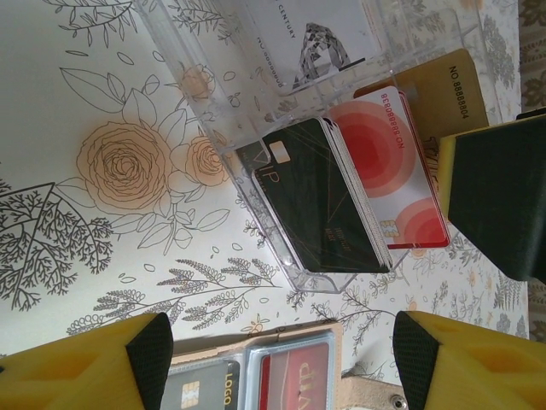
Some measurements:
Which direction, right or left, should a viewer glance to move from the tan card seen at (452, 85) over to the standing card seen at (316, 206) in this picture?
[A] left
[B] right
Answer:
[A] left
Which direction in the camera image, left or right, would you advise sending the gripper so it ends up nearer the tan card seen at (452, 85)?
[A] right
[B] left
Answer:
[A] right
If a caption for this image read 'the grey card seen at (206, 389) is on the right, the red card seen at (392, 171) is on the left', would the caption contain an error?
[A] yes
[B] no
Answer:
[A] yes
